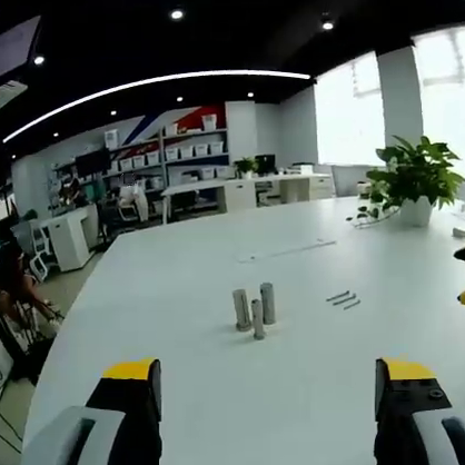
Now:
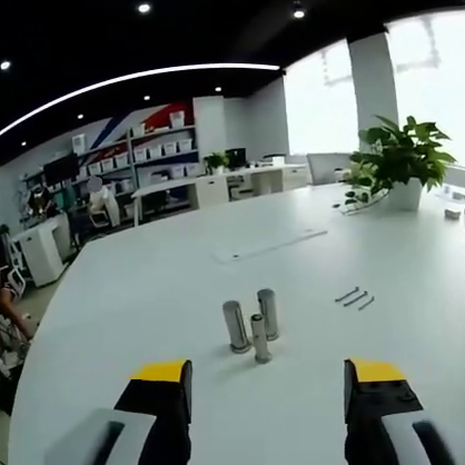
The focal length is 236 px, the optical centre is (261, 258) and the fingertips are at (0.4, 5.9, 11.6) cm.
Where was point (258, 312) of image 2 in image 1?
[258, 299]
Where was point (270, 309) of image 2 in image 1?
[269, 299]
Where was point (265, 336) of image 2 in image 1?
[262, 318]
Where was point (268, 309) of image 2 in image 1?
[268, 299]
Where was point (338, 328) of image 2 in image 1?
[325, 321]
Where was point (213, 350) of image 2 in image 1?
[222, 328]
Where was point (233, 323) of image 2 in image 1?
[239, 307]
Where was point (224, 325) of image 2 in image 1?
[233, 309]
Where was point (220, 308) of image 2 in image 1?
[231, 295]
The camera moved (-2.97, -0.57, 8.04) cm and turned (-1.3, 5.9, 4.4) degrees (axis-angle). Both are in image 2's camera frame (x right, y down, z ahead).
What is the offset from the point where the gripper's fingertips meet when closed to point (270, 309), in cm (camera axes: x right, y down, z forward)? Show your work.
Match in image 1: (269, 299)
Lens distortion: too large to triangulate
Depth by eye ~ 26.4 cm
Right of the camera = (x - centre x) * depth / focal length = (270 - 261) * 26.4 / 236 = 1.0 cm
Down from the camera = (y - centre y) * depth / focal length = (309 - 258) * 26.4 / 236 = 5.7 cm
From the fingertips = (right, down, depth) - fingertips = (1.0, 5.7, 26.4) - (0.4, 5.9, 11.6) = (0.6, -0.2, 14.8) cm
Is that point where the fingertips would close? no
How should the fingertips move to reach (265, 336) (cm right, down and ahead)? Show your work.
Match in image 1: (262, 318)
Lens distortion: small
With the camera's turn undone = (262, 318) rotated by (1.3, -5.9, -4.4) degrees = (242, 313)
Parallax in x = 242 - 265 = -23 px
Pixels from centre = 242 - 261 = -19 px
Depth = (focal length * move right - pixels from centre * move ahead) / parallax = (236 * (-2.97) - (-19) * 8.04) / (-23) = (-700.92 - (-152.76)) / (-23) = -548.16 / (-23) = 23.8 cm
Right of the camera ~ 0.4 cm
Down from the camera ~ 8.1 cm
From the fingertips = (right, down, depth) - fingertips = (0.4, 8.1, 23.8) - (0.4, 5.9, 11.6) = (0.0, 2.2, 12.2) cm
Is that point where the fingertips would close? no
